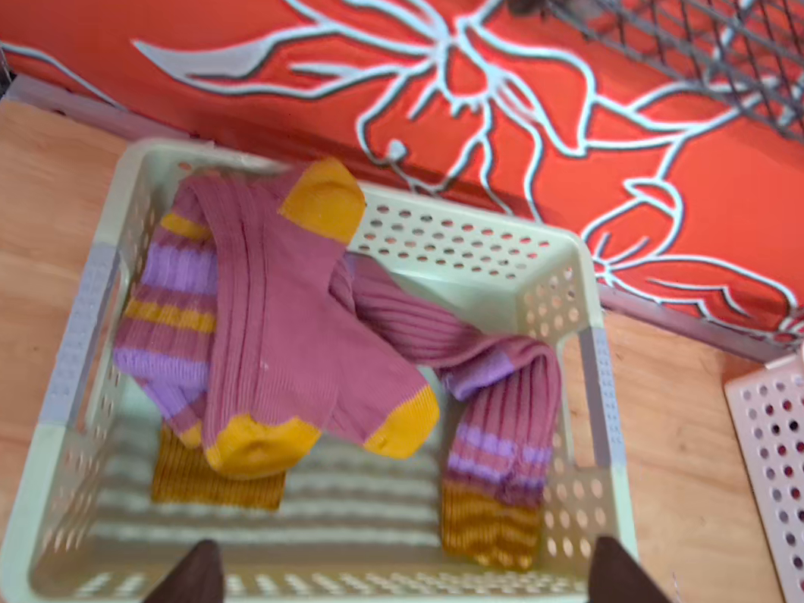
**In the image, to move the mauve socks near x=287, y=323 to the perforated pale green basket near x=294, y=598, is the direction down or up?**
Down

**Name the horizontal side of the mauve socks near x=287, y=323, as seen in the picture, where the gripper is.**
Right

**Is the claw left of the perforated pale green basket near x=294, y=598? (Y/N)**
N

